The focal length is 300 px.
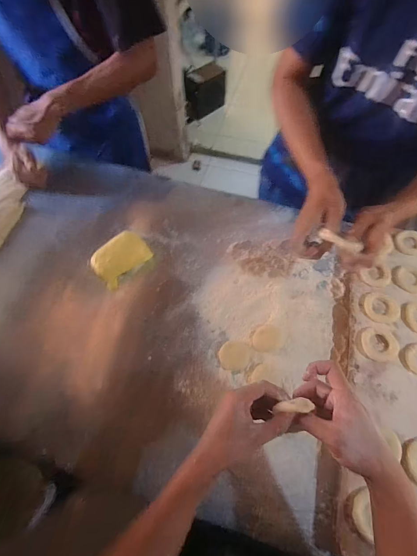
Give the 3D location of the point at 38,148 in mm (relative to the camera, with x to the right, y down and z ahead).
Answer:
(-393, -303, 712)

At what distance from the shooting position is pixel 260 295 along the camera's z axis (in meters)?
0.608

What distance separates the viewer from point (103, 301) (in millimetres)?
633

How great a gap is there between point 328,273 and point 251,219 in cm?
21.9

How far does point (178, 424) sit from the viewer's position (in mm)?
513

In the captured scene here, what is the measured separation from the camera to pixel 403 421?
48.3 centimetres

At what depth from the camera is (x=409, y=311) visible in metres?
0.563

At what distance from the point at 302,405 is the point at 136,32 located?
793mm

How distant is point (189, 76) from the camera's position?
2.029 metres

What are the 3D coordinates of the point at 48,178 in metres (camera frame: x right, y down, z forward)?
(-0.380, -0.241, 0.734)

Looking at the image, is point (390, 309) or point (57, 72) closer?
point (390, 309)

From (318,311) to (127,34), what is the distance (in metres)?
0.716

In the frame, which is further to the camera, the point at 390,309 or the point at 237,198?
the point at 237,198

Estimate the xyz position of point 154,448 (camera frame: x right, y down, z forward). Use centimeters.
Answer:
(-8.2, 26.4, 49.3)

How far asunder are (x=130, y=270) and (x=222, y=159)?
1572mm

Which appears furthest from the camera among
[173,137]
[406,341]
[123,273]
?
[173,137]

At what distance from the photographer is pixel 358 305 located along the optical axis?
57.3 cm

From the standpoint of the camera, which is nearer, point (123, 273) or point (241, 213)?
point (123, 273)

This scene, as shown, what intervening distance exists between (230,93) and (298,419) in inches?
102.09

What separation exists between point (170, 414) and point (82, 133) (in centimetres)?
75.2

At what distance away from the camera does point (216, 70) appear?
6.713ft

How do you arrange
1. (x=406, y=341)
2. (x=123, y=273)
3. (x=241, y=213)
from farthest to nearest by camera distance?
(x=241, y=213) → (x=123, y=273) → (x=406, y=341)

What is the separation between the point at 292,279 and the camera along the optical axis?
64.2cm
